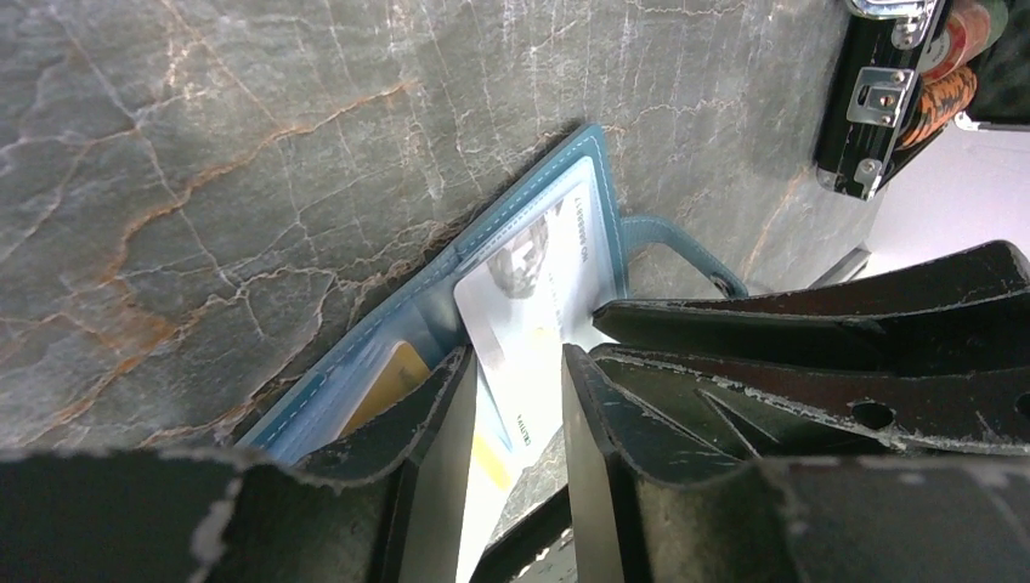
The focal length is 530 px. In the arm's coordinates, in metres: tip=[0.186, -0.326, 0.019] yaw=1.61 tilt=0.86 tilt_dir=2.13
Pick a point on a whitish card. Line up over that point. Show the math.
Whitish card: pixel (535, 279)
Where the gripper would land: (502, 350)
Gap right in the image ≈ 0.014 m
Gap up in the image ≈ 0.018 m
Image right, in the arm's axes = (cos(yaw), sin(yaw)) = (cos(1.61), sin(1.61)) = (-0.039, 0.999)
Image up, in the arm's axes = (-sin(yaw), cos(yaw)) = (-0.999, -0.039)
Move = gap right × image right + gap up × image up = 0.014 × (-0.039, 0.999) + 0.018 × (-0.999, -0.039) = (-0.019, 0.013) m
Goal = tip + move = (0.186, -0.326) + (-0.019, 0.013) = (0.167, -0.313) m
Length of the move = √((-0.019)² + 0.013²) = 0.023 m
Lined up already (within 0.02 m)? 0.023 ≥ 0.02, so no
